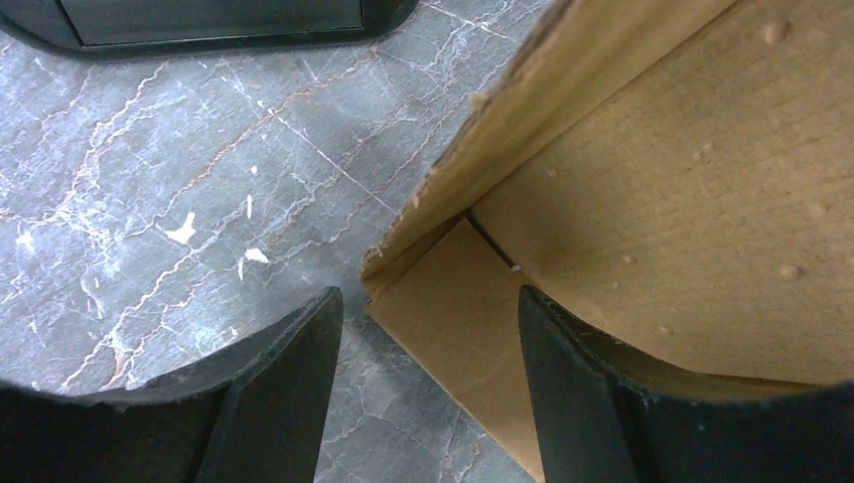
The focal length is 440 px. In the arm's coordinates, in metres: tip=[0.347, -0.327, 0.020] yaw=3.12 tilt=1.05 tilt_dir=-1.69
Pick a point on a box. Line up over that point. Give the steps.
Box: pixel (635, 186)
Spot straight below the gripper: (427, 297)
Error right in the image ≈ 0.037 m
Error up in the image ≈ 0.022 m
Image right, in the arm's axes = (cos(yaw), sin(yaw)) = (cos(3.12), sin(3.12)) = (-1.000, 0.022)
Image up, in the arm's axes = (-sin(yaw), cos(yaw)) = (-0.022, -1.000)
Move = error right × image right + error up × image up = 0.037 × (-1.000, 0.022) + 0.022 × (-0.022, -1.000) = (-0.037, -0.021) m
Goal = tip + move = (0.347, -0.327) + (-0.037, -0.021) = (0.310, -0.348) m
Length of the move = √((-0.037)² + (-0.021)²) = 0.043 m
Lined up before moving (within 0.02 m)? 0.043 ≥ 0.02, so no
